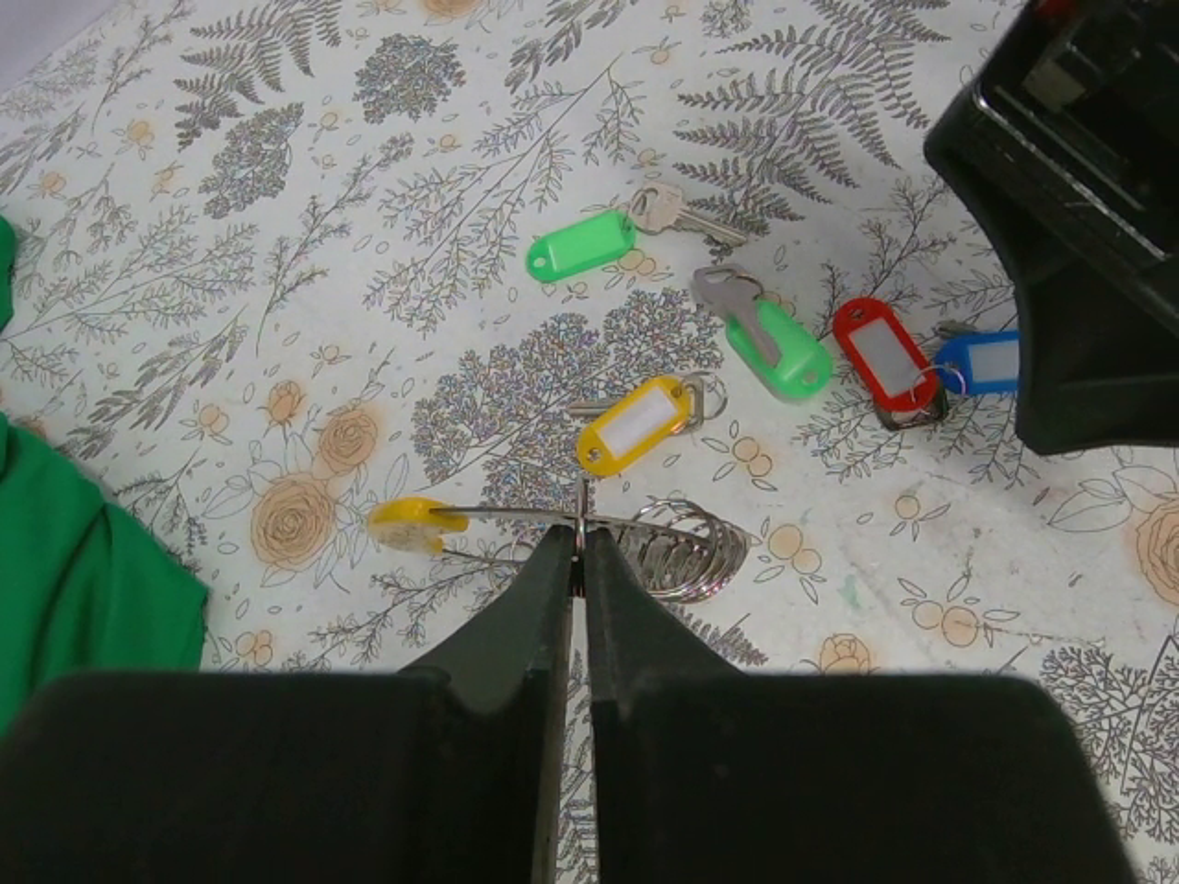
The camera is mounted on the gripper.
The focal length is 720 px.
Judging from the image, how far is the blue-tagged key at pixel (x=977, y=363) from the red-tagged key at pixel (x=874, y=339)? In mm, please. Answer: 36 millimeters
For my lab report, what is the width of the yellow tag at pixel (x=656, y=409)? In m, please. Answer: 0.021 meters
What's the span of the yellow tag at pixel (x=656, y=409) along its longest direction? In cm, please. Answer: 4.7 centimeters
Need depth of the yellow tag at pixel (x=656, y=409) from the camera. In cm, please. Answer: 26.9 centimeters
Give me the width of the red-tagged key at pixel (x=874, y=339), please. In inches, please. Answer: 0.9 inches
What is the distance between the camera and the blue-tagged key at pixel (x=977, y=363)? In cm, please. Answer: 25.1 centimeters
